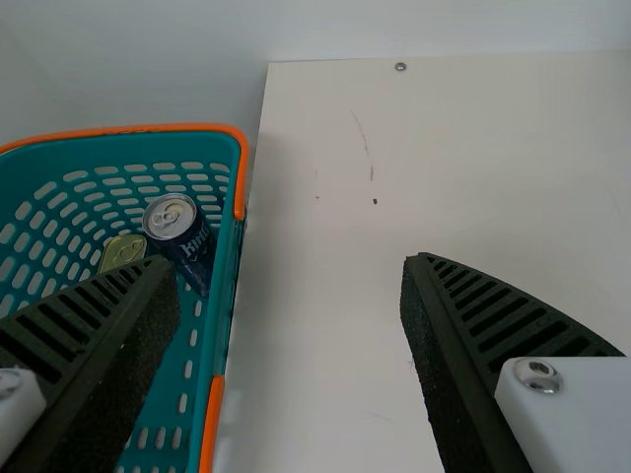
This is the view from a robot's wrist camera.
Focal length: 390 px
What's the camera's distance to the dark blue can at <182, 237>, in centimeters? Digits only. 36.9
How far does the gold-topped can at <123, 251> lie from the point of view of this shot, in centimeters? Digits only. 48.5
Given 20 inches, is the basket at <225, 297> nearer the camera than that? Yes.
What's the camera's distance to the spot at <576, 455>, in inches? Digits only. 2.1
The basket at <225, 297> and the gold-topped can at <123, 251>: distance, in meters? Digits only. 0.261
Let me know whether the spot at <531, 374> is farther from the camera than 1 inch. Yes.
